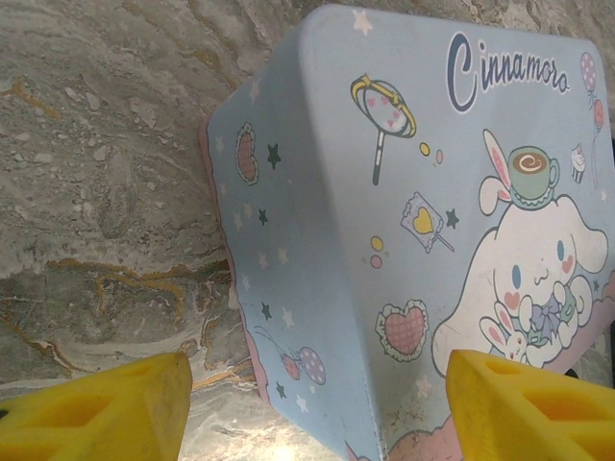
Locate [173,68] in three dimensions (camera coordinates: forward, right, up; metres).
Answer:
(0.137, -0.051, 0.060)

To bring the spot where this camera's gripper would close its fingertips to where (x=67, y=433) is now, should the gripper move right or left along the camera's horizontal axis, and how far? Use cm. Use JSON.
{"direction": "left", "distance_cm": 3.9}

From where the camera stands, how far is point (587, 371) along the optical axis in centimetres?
33.1

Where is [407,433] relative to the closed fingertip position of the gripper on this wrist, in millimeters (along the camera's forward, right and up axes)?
(0, 23, -15)

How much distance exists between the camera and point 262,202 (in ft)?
0.358

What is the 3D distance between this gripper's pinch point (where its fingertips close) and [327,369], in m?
0.009

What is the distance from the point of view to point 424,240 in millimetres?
99

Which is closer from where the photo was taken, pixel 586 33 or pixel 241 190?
pixel 241 190

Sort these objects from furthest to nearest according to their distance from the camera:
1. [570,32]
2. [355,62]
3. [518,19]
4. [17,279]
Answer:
[570,32] → [518,19] → [17,279] → [355,62]

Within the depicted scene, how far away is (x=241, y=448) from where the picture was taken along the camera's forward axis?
0.480 ft

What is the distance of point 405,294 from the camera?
0.310 feet

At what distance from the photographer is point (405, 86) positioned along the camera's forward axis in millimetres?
96

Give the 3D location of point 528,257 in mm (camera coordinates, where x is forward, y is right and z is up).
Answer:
(130, 75, -9)

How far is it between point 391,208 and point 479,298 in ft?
0.147

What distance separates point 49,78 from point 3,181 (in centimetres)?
3.5

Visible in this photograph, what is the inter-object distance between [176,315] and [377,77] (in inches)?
4.05

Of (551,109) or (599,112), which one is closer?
(551,109)

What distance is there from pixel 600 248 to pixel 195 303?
17.5 cm

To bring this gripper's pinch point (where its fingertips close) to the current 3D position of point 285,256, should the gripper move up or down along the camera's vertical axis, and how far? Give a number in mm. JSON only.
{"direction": "up", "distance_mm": 28}

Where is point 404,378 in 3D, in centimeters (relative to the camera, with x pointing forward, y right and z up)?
(9.3, 2.3, -3.7)

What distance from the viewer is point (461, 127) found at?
0.109 m

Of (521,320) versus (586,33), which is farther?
(586,33)

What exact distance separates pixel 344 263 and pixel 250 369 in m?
0.087

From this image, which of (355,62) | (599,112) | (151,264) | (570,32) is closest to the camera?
(355,62)

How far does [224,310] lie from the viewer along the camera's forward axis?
0.145 meters

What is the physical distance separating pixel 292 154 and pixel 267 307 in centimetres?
5.6

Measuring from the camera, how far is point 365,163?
8.8 cm
